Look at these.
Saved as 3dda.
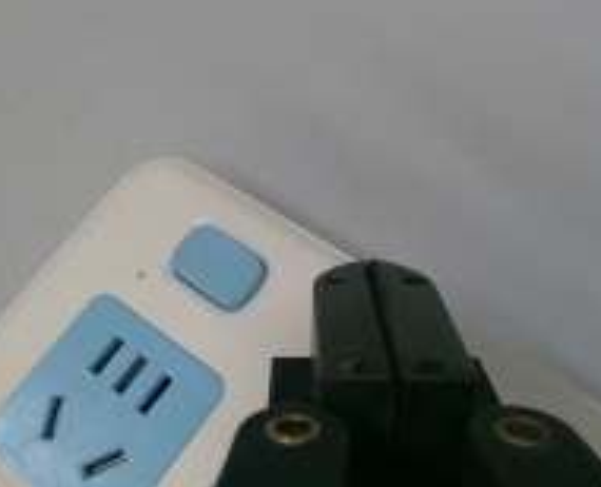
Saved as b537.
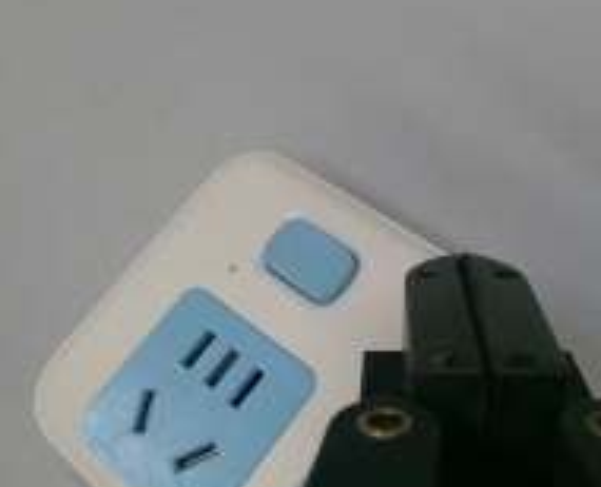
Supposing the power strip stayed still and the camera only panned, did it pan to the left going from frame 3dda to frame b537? yes
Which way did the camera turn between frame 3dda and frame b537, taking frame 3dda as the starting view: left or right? left
